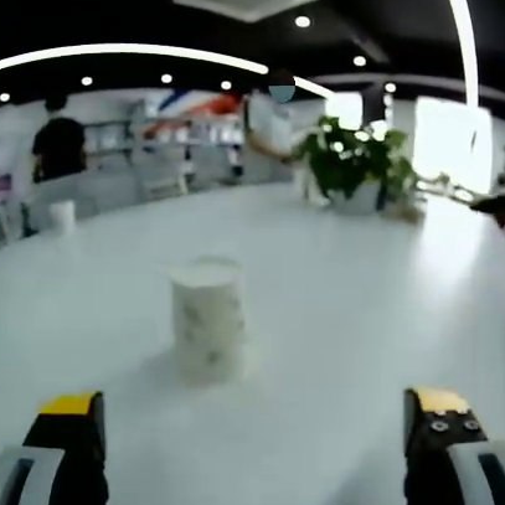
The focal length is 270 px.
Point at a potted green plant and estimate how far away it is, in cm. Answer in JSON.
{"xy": [356, 163], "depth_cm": 62.3}
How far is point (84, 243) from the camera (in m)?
0.514
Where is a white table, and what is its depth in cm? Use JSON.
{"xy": [356, 312], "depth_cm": 27.7}
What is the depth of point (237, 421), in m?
0.162
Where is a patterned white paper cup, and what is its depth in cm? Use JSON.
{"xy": [207, 318], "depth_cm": 17.7}
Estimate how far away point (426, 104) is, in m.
3.372
